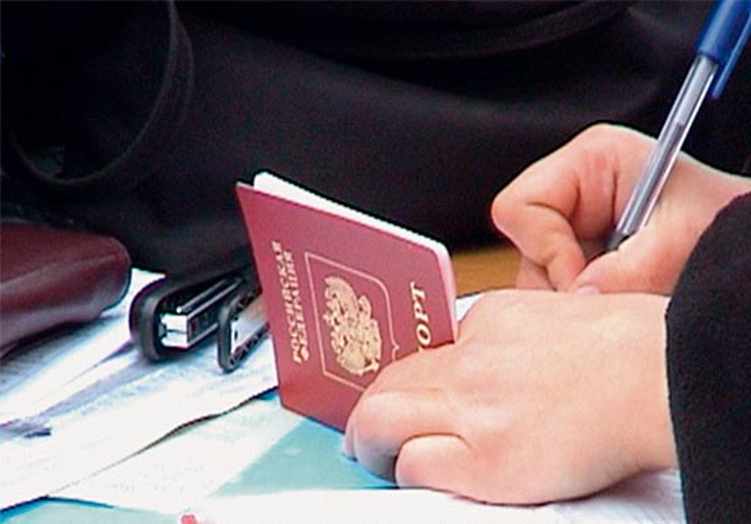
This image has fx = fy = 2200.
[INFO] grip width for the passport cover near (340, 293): 8.3 cm
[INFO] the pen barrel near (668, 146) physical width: 1.0 cm
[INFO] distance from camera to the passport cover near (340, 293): 81.9 cm
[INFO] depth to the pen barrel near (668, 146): 89.5 cm
